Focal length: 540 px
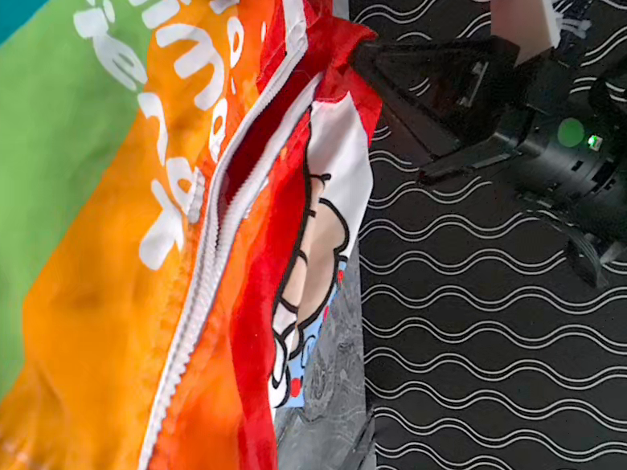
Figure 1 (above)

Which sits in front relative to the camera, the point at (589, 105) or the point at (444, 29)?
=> point at (589, 105)
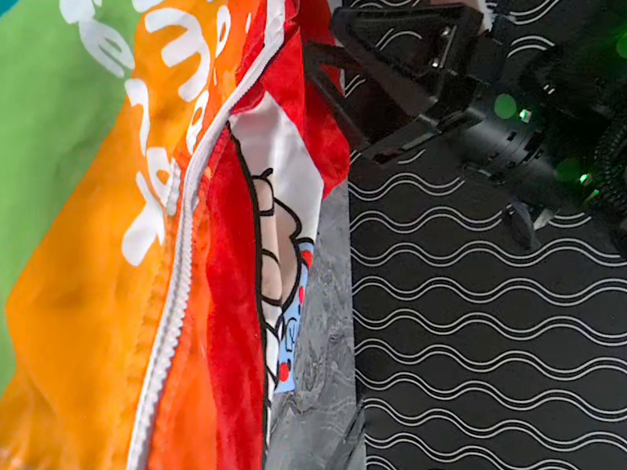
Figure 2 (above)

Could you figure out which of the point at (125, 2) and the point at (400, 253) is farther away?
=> point at (400, 253)
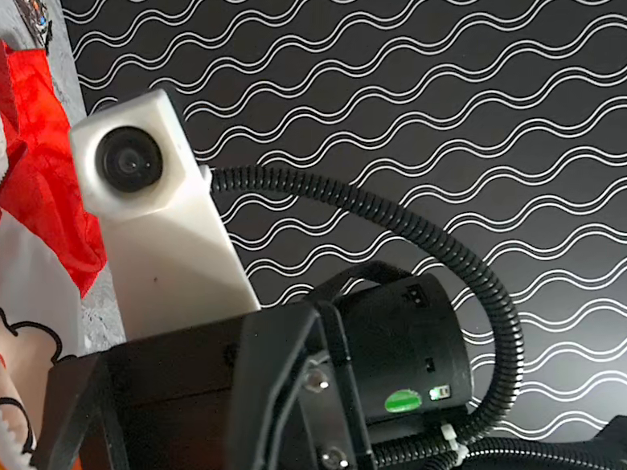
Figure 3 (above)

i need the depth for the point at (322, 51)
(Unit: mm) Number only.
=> 708
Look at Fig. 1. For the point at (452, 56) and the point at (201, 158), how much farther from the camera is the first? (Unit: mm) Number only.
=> 200
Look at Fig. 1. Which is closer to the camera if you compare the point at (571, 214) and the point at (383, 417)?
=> point at (571, 214)
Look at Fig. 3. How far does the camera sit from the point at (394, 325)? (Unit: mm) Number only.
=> 243
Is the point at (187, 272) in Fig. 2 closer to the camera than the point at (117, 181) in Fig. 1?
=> No.
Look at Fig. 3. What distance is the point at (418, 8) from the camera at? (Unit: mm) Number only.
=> 712
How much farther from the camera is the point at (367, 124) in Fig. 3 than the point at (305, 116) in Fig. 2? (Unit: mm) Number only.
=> 311
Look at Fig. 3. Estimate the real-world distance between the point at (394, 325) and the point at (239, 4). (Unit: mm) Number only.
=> 555
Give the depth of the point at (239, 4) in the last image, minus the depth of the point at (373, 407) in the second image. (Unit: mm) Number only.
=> -108
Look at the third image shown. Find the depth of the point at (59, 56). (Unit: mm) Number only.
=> 569
